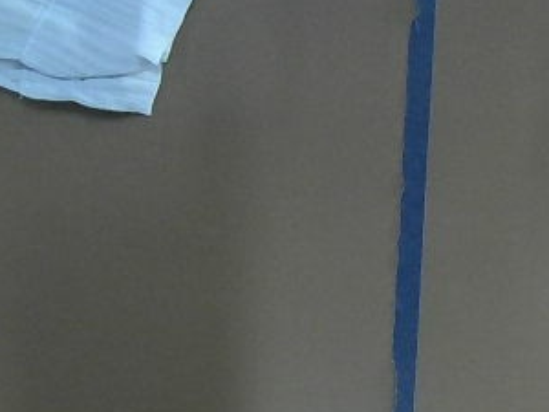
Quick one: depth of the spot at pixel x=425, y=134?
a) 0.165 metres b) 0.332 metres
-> b) 0.332 metres
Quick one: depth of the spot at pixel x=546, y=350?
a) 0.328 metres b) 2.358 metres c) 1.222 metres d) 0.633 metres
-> a) 0.328 metres
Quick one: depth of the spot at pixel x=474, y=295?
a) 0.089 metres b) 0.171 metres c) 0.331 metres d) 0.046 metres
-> c) 0.331 metres
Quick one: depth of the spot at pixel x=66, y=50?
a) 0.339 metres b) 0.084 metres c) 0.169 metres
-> a) 0.339 metres
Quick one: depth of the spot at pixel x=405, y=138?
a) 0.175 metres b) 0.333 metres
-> b) 0.333 metres
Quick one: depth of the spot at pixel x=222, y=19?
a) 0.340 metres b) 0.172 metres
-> a) 0.340 metres
